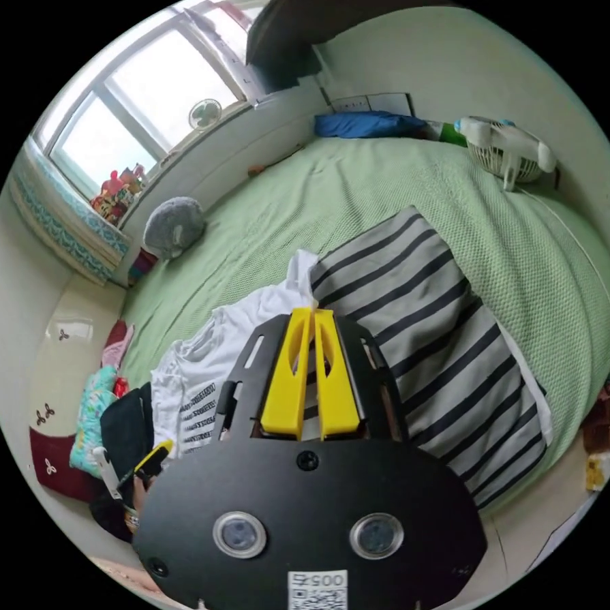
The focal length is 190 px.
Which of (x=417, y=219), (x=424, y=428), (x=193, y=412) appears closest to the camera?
(x=424, y=428)

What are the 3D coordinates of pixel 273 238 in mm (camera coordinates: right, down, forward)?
(-90, -191, 525)

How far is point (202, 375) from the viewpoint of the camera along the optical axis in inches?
15.61

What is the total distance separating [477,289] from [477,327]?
107 millimetres

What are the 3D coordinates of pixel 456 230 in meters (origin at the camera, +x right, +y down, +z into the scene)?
(0.280, -0.146, 0.273)

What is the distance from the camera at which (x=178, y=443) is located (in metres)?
0.35

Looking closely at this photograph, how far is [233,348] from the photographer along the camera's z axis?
0.39 metres

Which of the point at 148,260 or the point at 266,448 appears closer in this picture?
the point at 266,448

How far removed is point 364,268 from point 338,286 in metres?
0.04

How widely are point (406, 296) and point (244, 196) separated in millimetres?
1066

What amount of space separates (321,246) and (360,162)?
442 mm

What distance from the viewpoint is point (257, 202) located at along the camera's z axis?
0.79 meters

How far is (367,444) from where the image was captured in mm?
45

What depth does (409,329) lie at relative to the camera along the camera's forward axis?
0.562 ft

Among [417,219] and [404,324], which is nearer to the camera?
[404,324]

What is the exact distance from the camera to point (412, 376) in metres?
0.16

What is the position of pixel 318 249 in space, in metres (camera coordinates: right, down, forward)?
(0.029, -0.119, 0.401)

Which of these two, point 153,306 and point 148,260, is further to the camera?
point 148,260

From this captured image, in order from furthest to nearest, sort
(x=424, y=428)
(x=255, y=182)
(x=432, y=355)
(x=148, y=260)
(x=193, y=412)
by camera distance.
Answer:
1. (x=148, y=260)
2. (x=255, y=182)
3. (x=193, y=412)
4. (x=432, y=355)
5. (x=424, y=428)

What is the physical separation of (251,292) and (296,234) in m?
0.19

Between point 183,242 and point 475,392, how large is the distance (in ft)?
4.25

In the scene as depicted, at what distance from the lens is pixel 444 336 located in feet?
0.53

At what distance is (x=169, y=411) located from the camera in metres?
0.41
